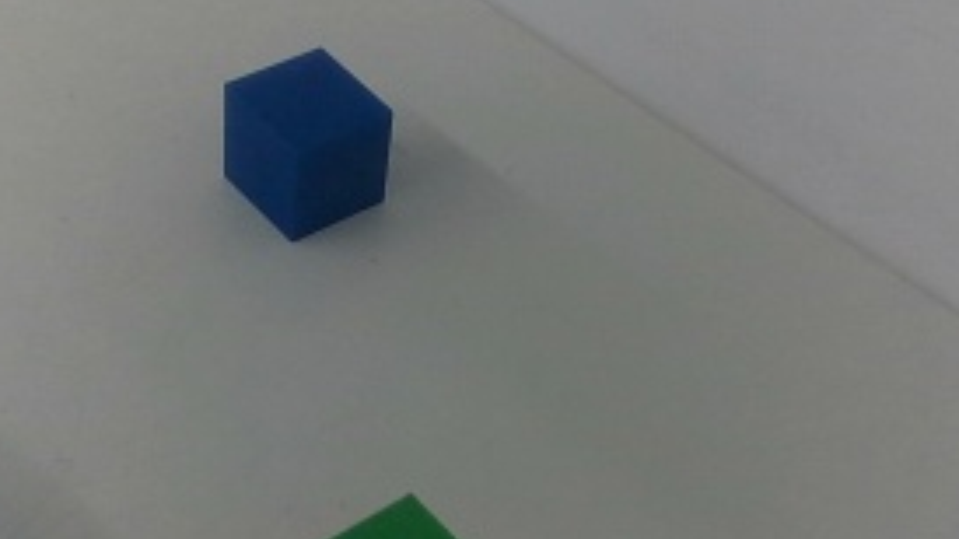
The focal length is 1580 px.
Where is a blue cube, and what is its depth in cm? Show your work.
Location: (306, 117)
Edge pixels: (229, 173), (389, 112)
Apparent span = sqrt((389 - 229)^2 + (173 - 112)^2) = 171 px
True span ≈ 7.4 cm
Depth = focal length * true span / apparent span = 1580 * 7.4 / 171 = 68.4 cm
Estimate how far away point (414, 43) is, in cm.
77.1
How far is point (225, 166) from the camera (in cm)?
67.8
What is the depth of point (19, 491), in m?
0.56
